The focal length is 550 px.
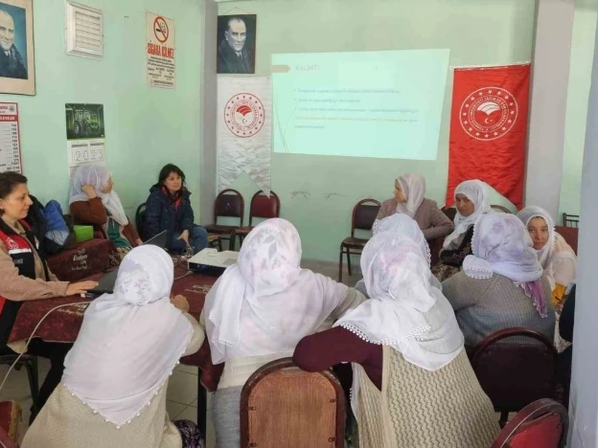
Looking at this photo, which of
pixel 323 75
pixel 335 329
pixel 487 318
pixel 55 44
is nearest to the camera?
pixel 335 329

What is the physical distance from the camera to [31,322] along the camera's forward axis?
218cm

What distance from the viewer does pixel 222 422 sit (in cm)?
164

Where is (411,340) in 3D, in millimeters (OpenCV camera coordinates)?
(301, 311, 1479)

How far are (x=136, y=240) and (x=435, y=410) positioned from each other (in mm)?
3114

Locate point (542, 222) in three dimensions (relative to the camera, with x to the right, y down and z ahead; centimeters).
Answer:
(137, -1, 312)

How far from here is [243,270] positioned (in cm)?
180

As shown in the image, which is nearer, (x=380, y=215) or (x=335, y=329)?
(x=335, y=329)

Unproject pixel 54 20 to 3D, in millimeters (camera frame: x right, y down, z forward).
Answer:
(-1573, -1308, 3512)

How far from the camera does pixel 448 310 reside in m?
1.62

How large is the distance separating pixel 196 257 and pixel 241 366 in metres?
1.02

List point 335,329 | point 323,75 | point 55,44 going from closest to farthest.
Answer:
point 335,329 → point 55,44 → point 323,75

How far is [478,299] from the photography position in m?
2.16

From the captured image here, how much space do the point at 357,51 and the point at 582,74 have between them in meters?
1.81

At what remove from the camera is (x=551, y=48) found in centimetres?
425

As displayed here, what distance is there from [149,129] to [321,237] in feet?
6.17

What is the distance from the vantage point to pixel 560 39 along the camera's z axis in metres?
4.22

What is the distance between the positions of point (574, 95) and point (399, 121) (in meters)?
1.38

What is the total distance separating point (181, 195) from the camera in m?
4.39

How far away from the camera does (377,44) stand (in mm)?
4833

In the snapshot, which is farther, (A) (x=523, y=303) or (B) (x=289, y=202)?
(B) (x=289, y=202)

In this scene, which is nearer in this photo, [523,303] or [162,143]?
[523,303]

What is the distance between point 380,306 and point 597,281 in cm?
53
